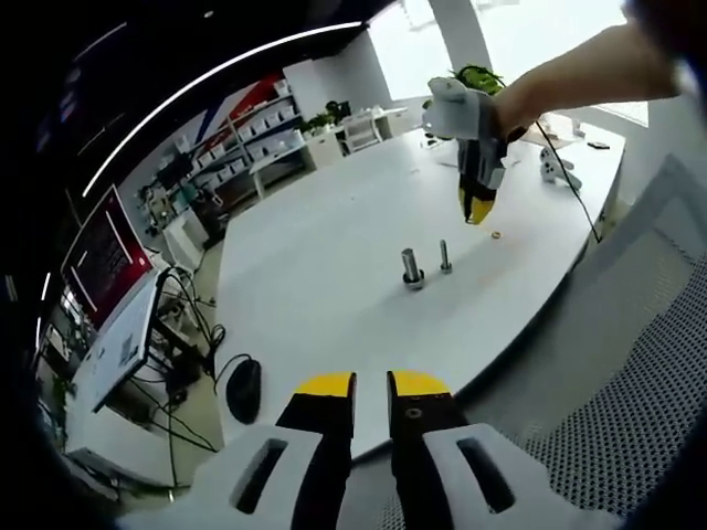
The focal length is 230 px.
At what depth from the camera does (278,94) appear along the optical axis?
3832 mm

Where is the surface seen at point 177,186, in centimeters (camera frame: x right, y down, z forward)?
(-325.2, -141.6, 283.8)

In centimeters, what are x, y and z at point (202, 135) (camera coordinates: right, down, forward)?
(-373.6, -303.4, 368.5)

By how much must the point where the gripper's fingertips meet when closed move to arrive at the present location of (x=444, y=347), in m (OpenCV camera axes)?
(0.104, 0.052, 0.158)

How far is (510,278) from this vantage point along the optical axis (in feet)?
1.043

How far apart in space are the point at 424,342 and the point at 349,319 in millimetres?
128

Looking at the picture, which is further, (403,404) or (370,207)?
(370,207)

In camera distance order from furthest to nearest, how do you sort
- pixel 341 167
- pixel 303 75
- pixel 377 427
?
pixel 303 75 > pixel 341 167 > pixel 377 427

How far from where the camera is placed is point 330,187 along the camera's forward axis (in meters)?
0.874

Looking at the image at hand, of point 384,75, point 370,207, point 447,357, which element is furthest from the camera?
point 384,75

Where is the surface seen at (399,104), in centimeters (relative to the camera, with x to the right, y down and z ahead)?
(59.6, -303.5, 352.4)

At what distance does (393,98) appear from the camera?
352.0 centimetres

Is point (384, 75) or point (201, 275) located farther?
point (384, 75)

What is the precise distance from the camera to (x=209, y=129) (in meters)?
3.697

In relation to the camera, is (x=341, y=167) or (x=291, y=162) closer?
(x=341, y=167)

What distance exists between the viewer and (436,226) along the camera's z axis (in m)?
0.470

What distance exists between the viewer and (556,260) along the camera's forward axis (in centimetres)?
30.4

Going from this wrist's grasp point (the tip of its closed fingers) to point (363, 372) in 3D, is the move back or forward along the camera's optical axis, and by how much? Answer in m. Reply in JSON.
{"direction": "forward", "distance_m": 0.169}

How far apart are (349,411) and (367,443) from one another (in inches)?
8.27

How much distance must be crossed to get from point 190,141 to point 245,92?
169.1 cm

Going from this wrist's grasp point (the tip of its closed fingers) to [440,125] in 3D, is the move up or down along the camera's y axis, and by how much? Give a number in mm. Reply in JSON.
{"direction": "up", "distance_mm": 213}

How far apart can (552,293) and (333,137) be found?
3.075 meters

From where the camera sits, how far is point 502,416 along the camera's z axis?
0.198 meters

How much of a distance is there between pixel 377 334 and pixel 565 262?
34.2 centimetres

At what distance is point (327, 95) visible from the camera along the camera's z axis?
410.9cm

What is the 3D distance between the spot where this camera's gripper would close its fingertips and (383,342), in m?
0.202

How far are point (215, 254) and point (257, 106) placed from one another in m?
3.461
